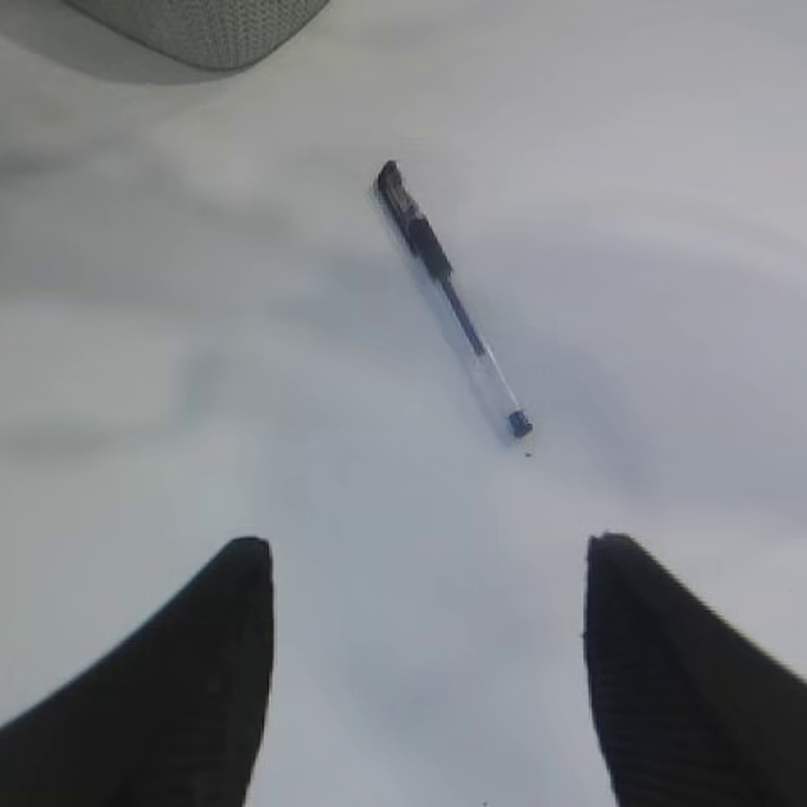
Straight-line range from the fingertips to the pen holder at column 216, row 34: 36 cm.
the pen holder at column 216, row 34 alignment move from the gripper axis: 10 cm left, then 8 cm up.
